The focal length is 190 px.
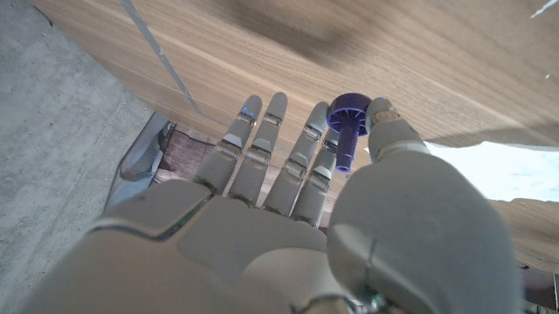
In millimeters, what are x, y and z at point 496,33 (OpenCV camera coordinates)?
(129, -73, 117)

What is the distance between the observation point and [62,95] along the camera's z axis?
1.301 feet

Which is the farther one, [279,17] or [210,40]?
[210,40]

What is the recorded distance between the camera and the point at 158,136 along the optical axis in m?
0.726

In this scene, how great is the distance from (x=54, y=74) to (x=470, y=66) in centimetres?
62.5

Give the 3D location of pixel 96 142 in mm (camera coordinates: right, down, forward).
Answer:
(-493, -52, 512)

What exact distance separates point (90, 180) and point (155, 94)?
0.973 feet

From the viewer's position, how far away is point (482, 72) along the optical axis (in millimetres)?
141

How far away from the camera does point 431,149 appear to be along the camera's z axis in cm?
24.6

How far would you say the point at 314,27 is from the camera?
0.158 meters

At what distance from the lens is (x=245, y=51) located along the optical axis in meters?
0.216

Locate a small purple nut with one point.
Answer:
[347, 130]

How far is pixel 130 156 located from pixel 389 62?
768 mm

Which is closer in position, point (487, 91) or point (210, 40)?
point (487, 91)

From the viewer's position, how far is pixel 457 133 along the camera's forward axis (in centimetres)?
20.9

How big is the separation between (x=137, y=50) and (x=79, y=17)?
0.241 feet

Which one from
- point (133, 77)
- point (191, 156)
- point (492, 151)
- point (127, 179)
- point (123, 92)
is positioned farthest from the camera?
point (191, 156)

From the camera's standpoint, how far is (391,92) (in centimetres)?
19.0
